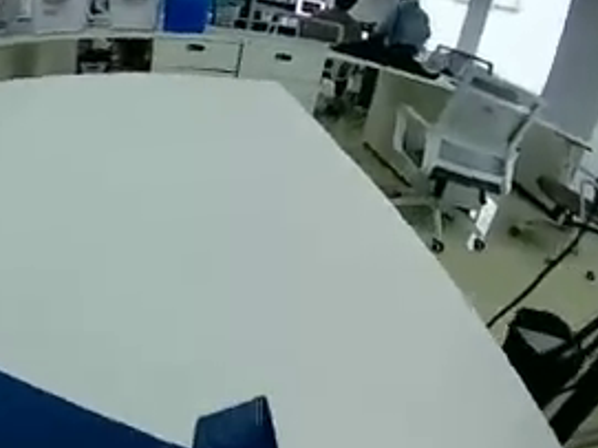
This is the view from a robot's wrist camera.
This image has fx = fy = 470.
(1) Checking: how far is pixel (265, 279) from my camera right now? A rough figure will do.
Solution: 0.3 metres
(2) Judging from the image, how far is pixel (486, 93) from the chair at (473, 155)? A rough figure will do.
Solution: 0.3 metres
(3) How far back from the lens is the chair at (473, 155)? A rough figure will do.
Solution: 2.1 metres
